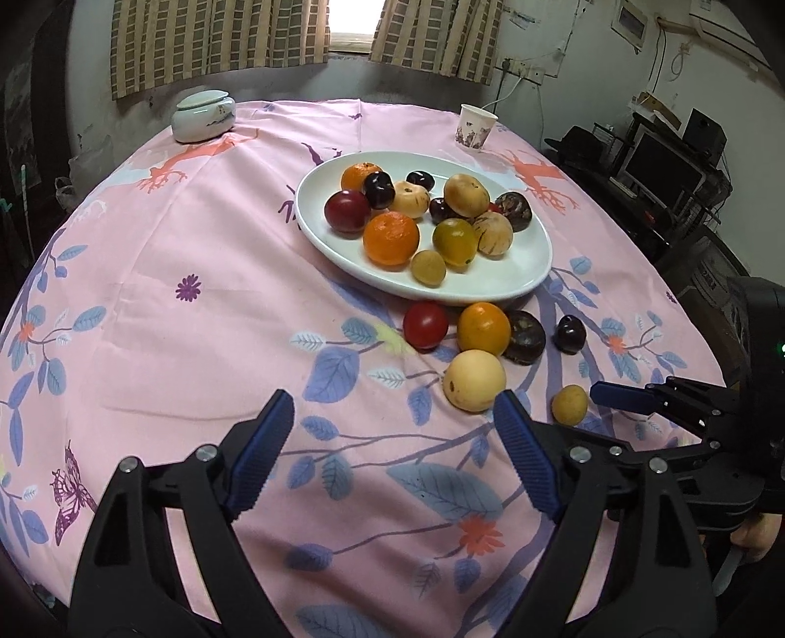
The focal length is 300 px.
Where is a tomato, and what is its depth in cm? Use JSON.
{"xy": [426, 324], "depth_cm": 19.3}
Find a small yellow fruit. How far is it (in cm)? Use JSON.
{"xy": [570, 402], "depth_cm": 17.1}
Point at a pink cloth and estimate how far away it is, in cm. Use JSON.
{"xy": [181, 298], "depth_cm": 19.7}
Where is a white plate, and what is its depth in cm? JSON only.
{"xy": [513, 275], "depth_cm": 26.4}
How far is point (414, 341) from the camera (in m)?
0.196
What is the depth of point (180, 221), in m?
0.254
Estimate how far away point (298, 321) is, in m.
0.204
